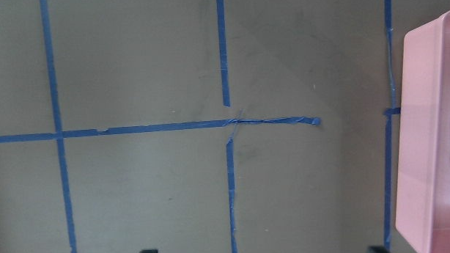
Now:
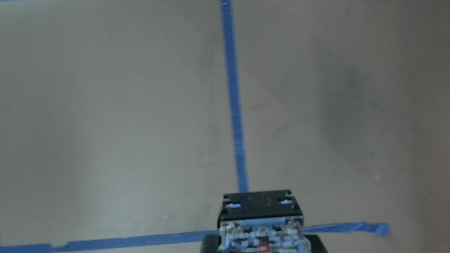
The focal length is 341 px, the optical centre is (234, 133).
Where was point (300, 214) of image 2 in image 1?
moved
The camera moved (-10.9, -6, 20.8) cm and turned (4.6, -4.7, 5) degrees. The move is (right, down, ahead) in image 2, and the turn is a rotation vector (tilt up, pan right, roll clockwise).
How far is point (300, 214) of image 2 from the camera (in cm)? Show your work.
Match in image 1: it moved, so can't triangulate
Depth ≈ 14.2 cm
